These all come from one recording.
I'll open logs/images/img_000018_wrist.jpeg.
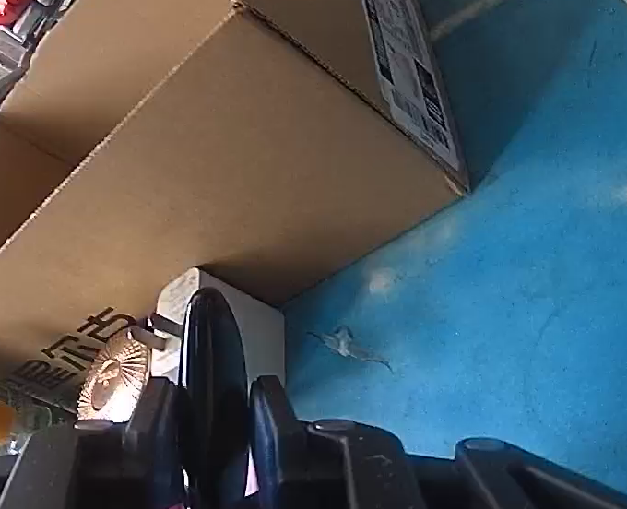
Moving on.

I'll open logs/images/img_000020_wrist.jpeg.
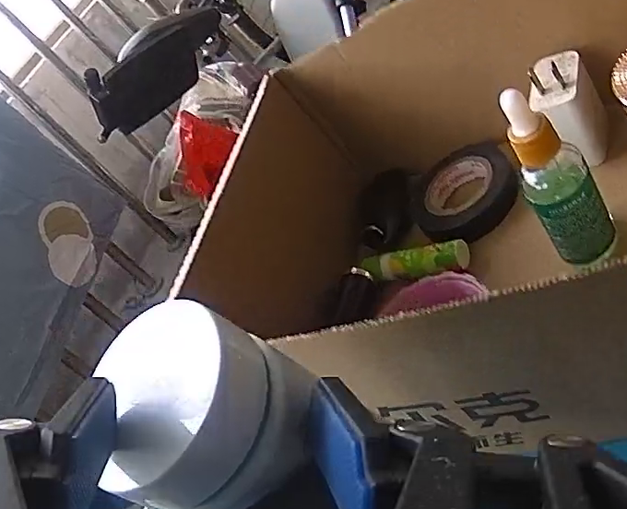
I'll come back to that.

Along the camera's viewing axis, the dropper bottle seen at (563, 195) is 29.7 cm out.
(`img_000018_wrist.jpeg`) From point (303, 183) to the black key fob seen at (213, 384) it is 12.6 cm.
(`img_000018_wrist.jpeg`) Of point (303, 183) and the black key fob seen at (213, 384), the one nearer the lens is the black key fob seen at (213, 384).
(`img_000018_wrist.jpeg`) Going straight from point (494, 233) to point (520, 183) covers 2.1 cm.
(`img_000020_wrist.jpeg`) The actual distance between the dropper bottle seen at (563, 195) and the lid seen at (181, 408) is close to 22.3 cm.
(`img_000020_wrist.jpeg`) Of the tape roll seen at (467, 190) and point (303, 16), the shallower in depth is the tape roll seen at (467, 190).
